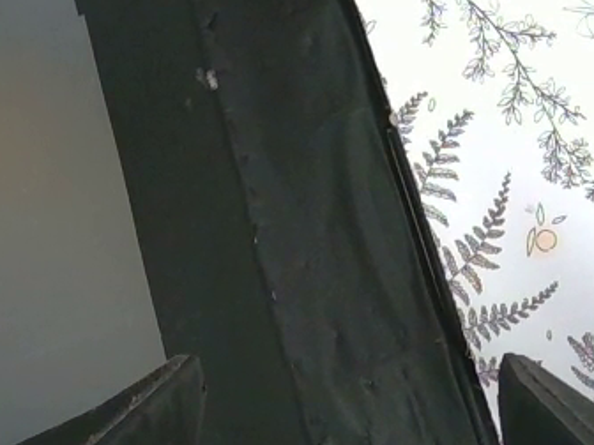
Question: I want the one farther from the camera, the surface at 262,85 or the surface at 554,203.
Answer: the surface at 262,85

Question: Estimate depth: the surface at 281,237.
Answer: 28.5 cm

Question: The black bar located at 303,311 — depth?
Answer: 27.6 cm

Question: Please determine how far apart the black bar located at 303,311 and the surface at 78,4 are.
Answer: 19.2 cm

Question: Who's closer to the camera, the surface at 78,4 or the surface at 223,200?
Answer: the surface at 223,200

